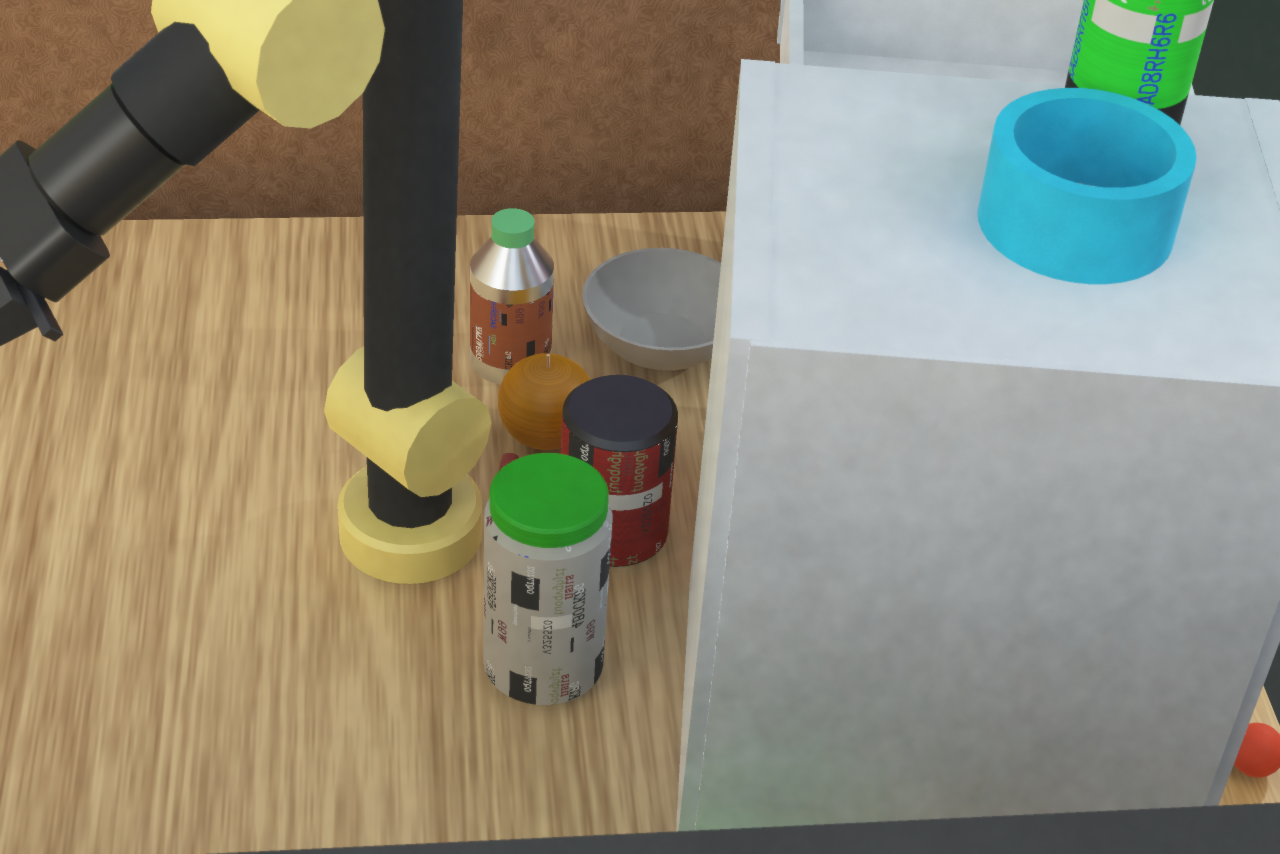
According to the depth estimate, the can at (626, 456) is 4.2 feet from the camera.
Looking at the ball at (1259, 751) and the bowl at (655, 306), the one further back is the bowl.
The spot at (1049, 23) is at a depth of 4.1 feet.
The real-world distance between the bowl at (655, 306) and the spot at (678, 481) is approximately 0.6 feet.
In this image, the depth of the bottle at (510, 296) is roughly 4.7 feet.
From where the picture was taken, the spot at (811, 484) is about 3.2 feet away.
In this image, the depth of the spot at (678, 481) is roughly 4.7 feet.
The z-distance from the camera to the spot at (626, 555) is 4.4 feet.
